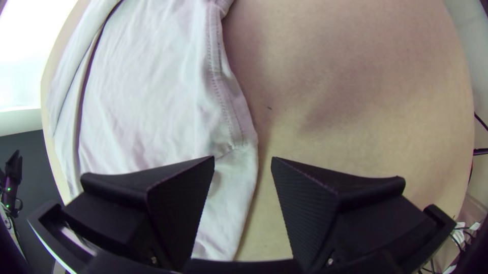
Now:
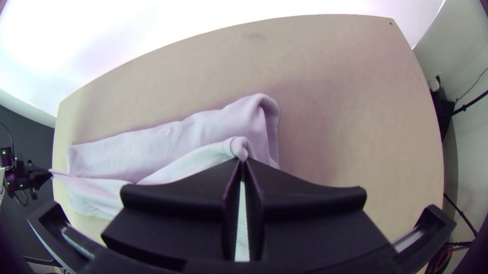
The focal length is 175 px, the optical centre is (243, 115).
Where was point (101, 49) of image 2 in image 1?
out of view
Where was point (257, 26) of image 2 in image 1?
out of view
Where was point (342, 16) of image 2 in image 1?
out of view
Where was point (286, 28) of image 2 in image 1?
out of view
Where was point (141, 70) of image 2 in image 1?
out of view
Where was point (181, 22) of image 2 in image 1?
out of view
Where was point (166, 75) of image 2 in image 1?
out of view
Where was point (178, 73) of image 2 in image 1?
out of view
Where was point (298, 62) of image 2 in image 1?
out of view
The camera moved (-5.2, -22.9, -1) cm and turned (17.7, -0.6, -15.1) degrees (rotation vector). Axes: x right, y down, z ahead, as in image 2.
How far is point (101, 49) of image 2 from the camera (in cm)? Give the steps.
Match in image 1: out of view, so can't triangulate
Depth by eye ≈ 31.4 cm
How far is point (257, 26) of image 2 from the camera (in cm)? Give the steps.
Match in image 1: out of view, so can't triangulate
Depth by eye ≈ 27.7 cm
